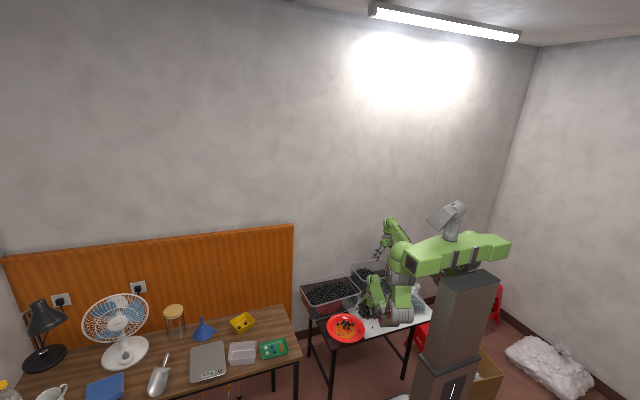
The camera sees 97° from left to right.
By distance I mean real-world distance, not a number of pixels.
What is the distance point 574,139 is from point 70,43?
3396 millimetres

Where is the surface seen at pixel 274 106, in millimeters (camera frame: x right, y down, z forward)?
(-291, -599, 1823)

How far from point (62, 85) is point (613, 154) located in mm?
3502

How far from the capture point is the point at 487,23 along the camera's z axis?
6.113 ft

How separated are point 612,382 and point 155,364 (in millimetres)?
3235

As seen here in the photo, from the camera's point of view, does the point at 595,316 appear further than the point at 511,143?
No

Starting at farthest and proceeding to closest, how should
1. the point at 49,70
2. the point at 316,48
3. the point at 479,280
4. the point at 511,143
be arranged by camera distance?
1. the point at 511,143
2. the point at 316,48
3. the point at 49,70
4. the point at 479,280

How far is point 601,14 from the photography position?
1.563 metres

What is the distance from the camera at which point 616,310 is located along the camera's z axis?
2.138 metres

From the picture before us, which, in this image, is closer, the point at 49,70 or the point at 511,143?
the point at 49,70

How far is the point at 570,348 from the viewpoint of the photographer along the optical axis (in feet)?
8.006

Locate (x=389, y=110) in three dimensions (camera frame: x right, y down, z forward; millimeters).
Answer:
(523, -673, 2140)

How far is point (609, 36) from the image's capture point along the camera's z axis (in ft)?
6.587

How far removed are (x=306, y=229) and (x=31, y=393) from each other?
1.657m

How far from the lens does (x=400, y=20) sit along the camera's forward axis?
5.450 ft

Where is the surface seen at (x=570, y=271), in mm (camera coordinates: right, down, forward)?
(2108, 602, 2395)

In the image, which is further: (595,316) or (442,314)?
(595,316)

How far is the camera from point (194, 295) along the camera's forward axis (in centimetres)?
202.9

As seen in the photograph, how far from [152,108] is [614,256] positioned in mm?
3311

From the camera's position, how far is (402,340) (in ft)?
8.702

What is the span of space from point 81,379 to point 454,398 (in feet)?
5.852

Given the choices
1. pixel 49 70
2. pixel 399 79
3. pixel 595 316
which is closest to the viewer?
pixel 49 70

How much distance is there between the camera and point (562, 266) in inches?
96.34
